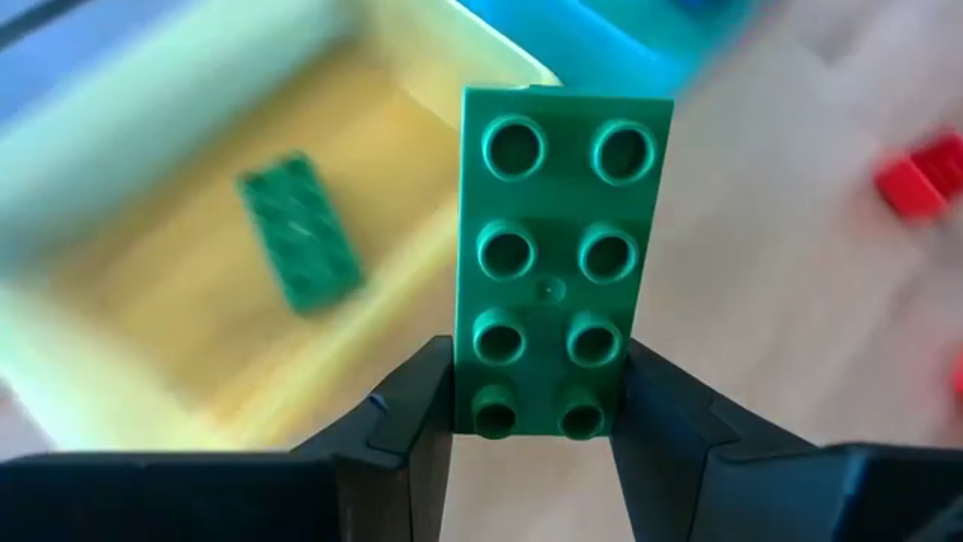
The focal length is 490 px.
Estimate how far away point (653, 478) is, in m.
0.07
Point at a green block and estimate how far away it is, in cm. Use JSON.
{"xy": [563, 149], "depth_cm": 7.5}
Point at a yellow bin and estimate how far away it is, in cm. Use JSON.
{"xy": [161, 356], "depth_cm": 19.8}
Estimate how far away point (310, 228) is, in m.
0.20
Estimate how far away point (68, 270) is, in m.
0.20
